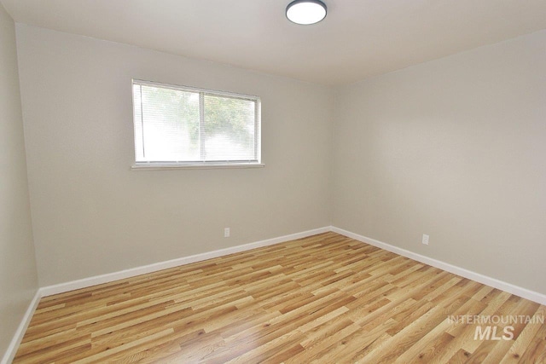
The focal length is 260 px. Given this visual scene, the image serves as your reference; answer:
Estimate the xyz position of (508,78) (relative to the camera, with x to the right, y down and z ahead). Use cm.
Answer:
(223, -98, 246)

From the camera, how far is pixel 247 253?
3484mm

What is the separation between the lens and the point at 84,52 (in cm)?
240

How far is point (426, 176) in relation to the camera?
10.3 feet

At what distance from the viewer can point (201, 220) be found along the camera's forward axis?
3.20 meters

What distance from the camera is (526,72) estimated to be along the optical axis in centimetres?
235

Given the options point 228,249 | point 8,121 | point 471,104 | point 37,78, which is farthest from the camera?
point 228,249

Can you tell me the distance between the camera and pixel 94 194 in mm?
2559

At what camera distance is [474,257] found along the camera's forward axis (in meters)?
2.79

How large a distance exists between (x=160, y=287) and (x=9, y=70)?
219cm

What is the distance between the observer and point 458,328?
79.7 inches

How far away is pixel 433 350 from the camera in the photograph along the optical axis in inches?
71.1

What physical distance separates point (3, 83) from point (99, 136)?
30.8 inches

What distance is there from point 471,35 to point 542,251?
207 centimetres

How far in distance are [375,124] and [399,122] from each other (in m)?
0.36

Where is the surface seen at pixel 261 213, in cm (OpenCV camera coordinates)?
(-16, 45, 368)

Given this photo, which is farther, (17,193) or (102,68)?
(102,68)

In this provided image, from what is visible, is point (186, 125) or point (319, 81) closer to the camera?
point (186, 125)

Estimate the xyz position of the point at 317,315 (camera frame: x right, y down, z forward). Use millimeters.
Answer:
(376, 1126, 2178)

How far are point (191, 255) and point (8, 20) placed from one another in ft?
8.72

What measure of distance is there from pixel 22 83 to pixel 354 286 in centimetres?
355

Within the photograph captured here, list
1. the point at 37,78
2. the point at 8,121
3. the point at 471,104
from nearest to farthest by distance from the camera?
1. the point at 8,121
2. the point at 37,78
3. the point at 471,104

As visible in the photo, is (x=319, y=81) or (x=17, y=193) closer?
(x=17, y=193)
